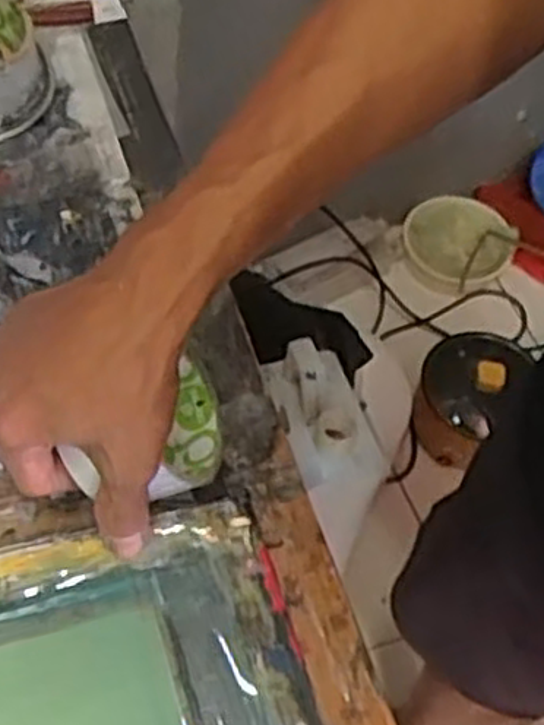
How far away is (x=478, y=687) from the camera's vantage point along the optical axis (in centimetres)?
85.7

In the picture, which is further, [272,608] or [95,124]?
[95,124]

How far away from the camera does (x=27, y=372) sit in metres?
0.39

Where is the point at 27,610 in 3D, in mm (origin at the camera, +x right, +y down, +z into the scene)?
(-111, 113, 418)

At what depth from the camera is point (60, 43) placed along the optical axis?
0.64 metres

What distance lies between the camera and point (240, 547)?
0.45m

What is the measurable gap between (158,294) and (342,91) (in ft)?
0.35

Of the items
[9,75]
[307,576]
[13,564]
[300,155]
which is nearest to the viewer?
[300,155]

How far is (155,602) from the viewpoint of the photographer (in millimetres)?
427

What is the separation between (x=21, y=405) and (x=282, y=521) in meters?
0.17

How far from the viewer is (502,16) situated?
1.281ft

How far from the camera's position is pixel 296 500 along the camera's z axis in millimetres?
496

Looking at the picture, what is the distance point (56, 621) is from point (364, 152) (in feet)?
0.80

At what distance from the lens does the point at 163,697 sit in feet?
1.35

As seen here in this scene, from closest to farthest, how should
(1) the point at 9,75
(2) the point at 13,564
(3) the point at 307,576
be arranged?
(2) the point at 13,564
(3) the point at 307,576
(1) the point at 9,75

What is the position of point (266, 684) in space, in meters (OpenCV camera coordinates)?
(-0.003, 0.142, 0.417)

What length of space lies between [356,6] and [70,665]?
0.991 feet

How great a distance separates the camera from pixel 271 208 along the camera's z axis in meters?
0.38

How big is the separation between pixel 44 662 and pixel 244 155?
0.776ft

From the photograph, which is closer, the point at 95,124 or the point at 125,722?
the point at 125,722

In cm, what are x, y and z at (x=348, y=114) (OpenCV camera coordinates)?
(2.9, -9.7, 37.9)

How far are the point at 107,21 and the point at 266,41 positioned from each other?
531 millimetres

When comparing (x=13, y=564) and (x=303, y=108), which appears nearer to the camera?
(x=303, y=108)
